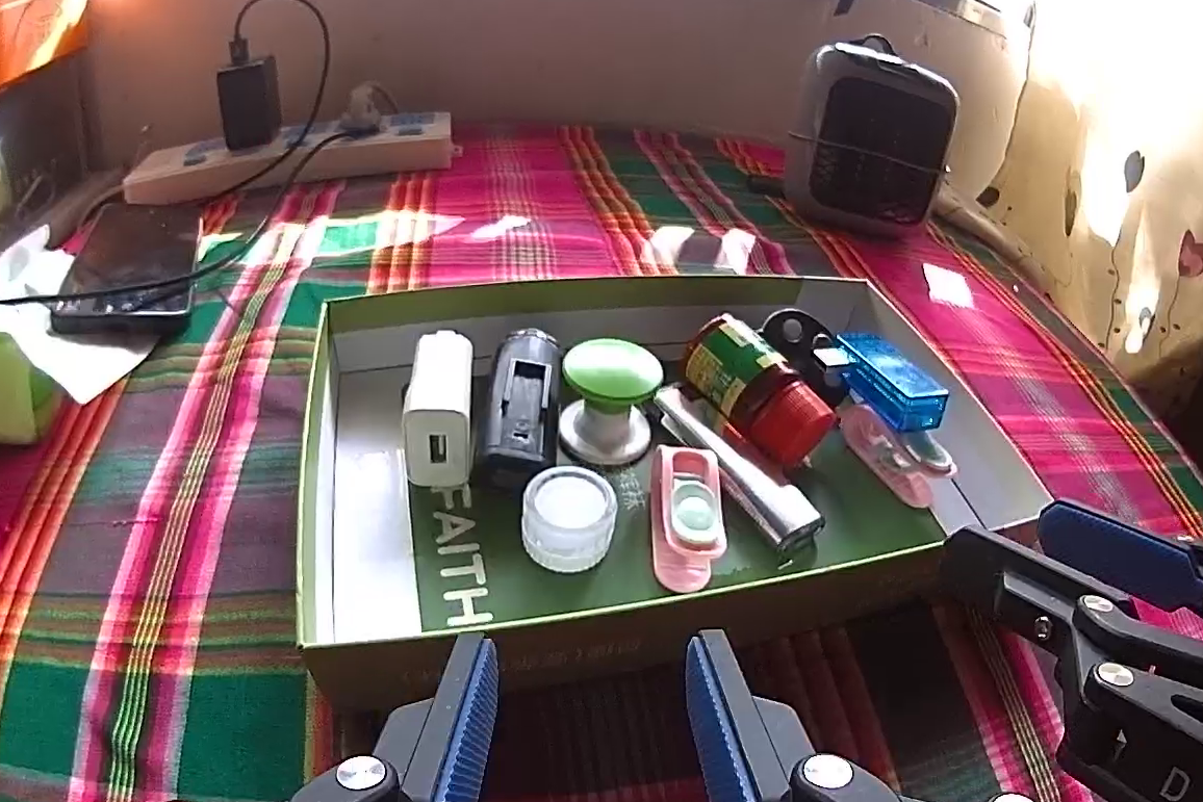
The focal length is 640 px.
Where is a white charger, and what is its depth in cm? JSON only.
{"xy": [437, 422], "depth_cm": 18.9}
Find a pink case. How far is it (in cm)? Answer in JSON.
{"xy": [689, 517], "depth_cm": 17.9}
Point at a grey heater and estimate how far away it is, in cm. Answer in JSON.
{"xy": [874, 134], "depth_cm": 35.7}
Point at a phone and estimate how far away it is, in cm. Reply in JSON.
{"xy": [124, 283], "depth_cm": 25.0}
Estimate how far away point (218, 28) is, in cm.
39.0
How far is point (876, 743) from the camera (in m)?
0.162
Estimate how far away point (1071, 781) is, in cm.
15.0
